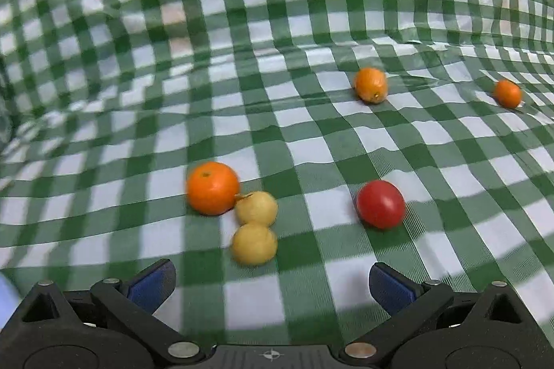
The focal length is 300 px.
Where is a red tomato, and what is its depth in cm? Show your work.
Position in the image: (380, 204)
Edges: (370, 181), (389, 228)
Size in the image = sqrt((389 - 370)**2 + (228 - 181)**2) = 51 px
Actual size ~ 3.3 cm
Depth = focal length * actual size / size in the image = 300 * 3.3 / 51 = 19.4 cm
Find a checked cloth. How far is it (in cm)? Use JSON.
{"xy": [315, 25], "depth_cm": 40.8}
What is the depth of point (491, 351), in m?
0.046
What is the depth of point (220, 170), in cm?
20.7
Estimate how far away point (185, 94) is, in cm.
33.6
